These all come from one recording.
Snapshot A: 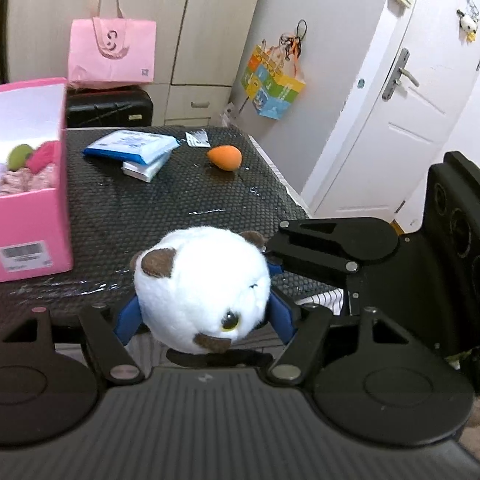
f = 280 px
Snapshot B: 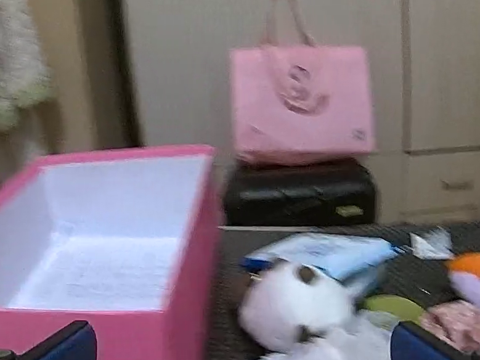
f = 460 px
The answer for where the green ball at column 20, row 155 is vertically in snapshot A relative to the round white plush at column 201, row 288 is up.
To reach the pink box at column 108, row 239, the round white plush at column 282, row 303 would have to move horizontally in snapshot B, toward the left.
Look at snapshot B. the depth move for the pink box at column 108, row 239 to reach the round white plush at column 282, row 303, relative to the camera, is closer
